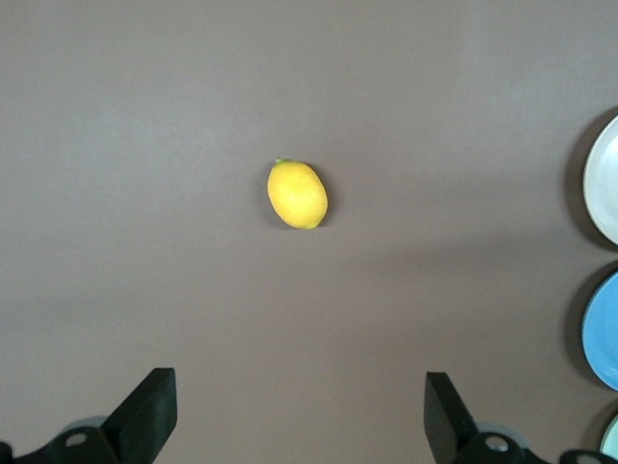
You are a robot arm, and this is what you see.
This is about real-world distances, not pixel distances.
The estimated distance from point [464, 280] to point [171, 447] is 474 mm.
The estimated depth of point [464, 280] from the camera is 565 mm.
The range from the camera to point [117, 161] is 551 mm.
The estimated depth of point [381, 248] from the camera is 561 mm.
